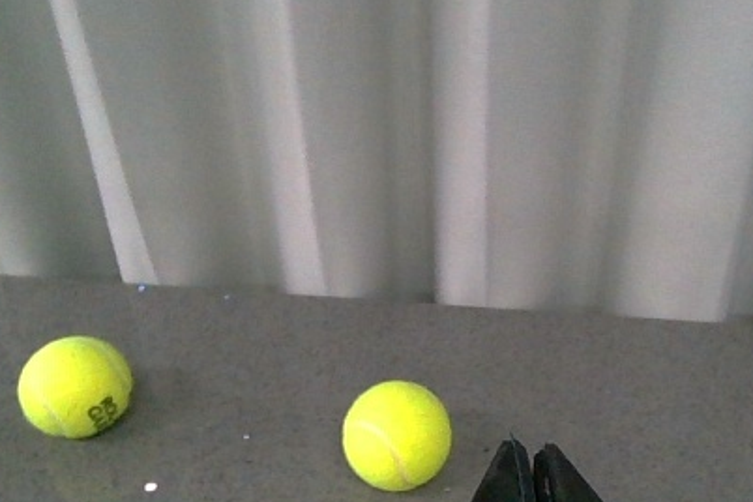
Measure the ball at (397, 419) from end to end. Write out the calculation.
True size ≈ 6.7 cm
Edges: (397, 381), (397, 489)
Apparent size = 489 - 381 = 108 px
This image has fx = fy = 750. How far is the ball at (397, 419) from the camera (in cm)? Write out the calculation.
Distance from the camera = focal length · true size / apparent size = 750 · 6.7 / 108 = 46.5 cm
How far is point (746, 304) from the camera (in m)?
0.674
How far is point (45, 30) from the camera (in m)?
0.576
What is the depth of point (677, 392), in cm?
57.6
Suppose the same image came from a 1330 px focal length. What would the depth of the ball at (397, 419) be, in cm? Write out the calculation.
Distance from the camera = focal length · true size / apparent size = 1330 · 6.7 / 108 = 82.5 cm
